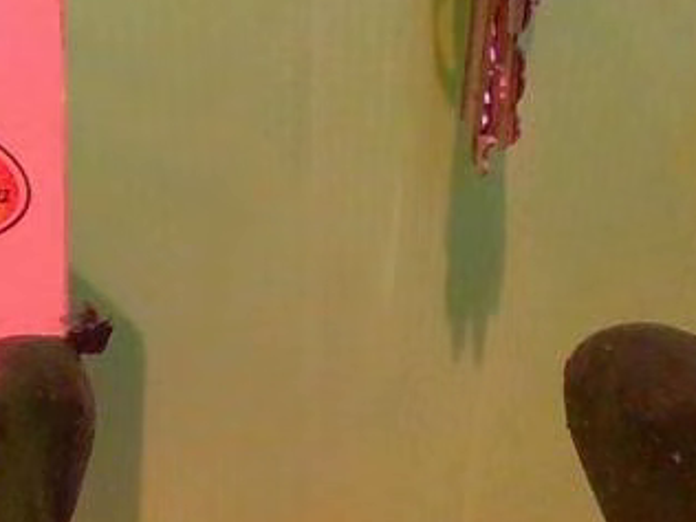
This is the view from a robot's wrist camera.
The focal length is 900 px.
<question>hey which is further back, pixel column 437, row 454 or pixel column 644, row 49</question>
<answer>Pixel column 437, row 454</answer>
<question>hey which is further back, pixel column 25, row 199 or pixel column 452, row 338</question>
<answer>Pixel column 452, row 338</answer>
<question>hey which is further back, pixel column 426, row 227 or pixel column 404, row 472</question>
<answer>Pixel column 404, row 472</answer>
